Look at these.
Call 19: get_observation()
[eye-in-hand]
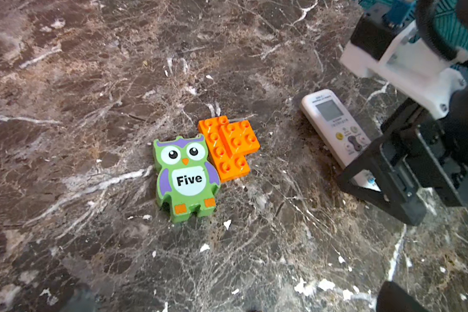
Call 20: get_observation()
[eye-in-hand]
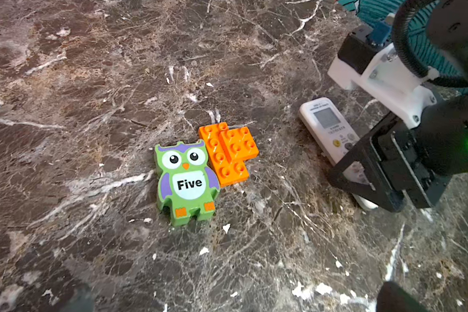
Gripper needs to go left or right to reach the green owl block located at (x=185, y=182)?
To bring the tool in line with the green owl block located at (x=185, y=182), nudge it left.
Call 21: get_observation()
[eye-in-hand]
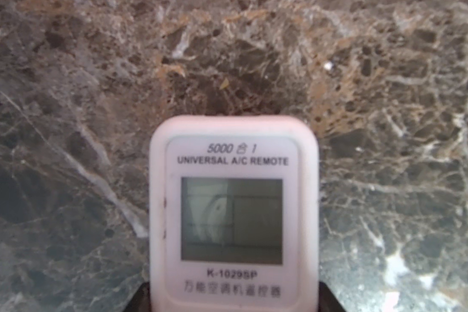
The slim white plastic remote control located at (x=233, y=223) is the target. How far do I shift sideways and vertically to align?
Depth aside, aligning with the slim white plastic remote control located at (x=233, y=223) needs a move of 0.0 inches to the right and 1.2 inches up.
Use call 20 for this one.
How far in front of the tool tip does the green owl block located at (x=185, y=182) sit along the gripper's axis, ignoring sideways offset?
The remaining forward travel before the fingers are even with the green owl block located at (x=185, y=182) is 5.9 inches.
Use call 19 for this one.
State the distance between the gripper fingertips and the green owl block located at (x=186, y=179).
The gap between the jaw tips and the green owl block located at (x=186, y=179) is about 6.3 inches.
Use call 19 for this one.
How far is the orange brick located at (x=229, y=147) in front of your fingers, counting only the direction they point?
Counting only the direction the gripper points, the orange brick located at (x=229, y=147) is ahead of the jaw tips by 7.2 inches.
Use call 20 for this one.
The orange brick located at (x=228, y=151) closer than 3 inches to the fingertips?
No
